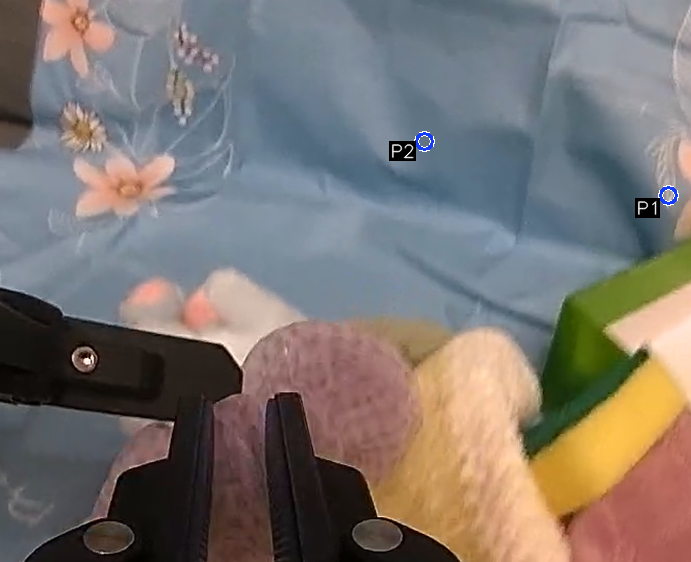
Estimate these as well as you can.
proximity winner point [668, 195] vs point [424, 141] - point [668, 195]
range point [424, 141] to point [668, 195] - 19 cm
